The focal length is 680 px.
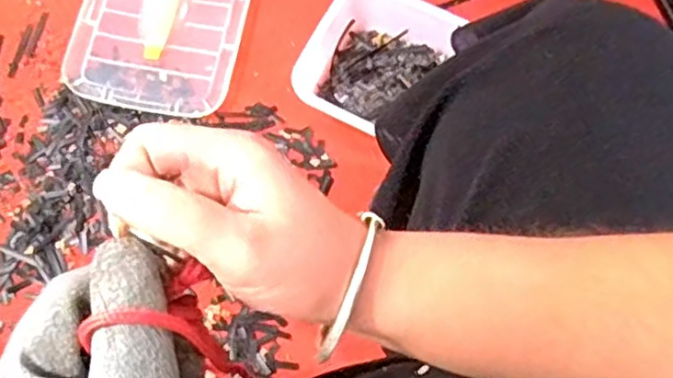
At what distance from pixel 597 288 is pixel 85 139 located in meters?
0.78

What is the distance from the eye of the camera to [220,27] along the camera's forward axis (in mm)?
1003

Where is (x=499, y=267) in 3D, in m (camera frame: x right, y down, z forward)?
(0.065, 0.032, 0.290)

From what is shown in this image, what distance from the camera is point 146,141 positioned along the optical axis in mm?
264

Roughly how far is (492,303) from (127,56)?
0.82 meters

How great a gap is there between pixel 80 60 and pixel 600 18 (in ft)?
2.42

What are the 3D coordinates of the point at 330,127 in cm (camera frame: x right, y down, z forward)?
(-1.1, -8.7, 96.5)

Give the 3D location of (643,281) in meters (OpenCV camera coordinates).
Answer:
(0.122, 0.037, 0.299)

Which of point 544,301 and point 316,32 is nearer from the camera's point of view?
point 544,301

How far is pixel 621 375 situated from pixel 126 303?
0.651 ft

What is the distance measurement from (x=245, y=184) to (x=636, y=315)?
165 millimetres

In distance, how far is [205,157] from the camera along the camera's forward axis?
10.33 inches

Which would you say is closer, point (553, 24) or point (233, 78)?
point (553, 24)

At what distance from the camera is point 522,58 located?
1.590ft

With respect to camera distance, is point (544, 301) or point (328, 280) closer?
point (328, 280)

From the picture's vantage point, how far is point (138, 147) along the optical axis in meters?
0.27

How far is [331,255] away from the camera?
260mm

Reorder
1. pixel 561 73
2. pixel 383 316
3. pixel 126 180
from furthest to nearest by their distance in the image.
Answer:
pixel 561 73, pixel 383 316, pixel 126 180

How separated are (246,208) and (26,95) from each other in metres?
0.82

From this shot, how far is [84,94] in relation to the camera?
3.087 feet

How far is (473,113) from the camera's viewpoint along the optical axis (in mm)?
496

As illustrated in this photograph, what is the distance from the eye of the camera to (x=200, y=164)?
0.26 meters

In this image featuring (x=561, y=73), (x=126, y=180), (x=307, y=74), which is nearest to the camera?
(x=126, y=180)
